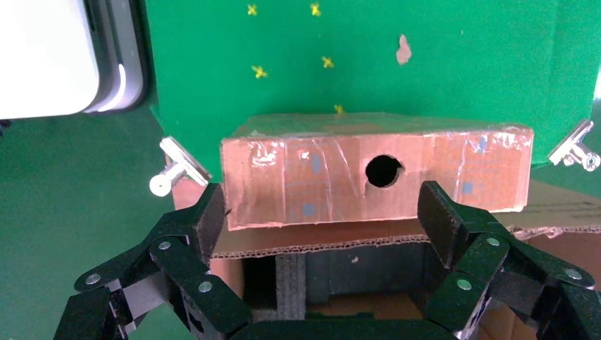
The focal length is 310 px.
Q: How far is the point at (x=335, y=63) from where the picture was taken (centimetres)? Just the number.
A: 37.5
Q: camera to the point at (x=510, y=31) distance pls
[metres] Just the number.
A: 0.368
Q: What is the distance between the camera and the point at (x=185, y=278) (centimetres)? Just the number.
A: 8.7
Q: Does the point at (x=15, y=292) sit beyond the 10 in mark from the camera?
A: yes
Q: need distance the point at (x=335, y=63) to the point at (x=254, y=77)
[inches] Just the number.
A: 3.9
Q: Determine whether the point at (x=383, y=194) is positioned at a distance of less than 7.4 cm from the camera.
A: no
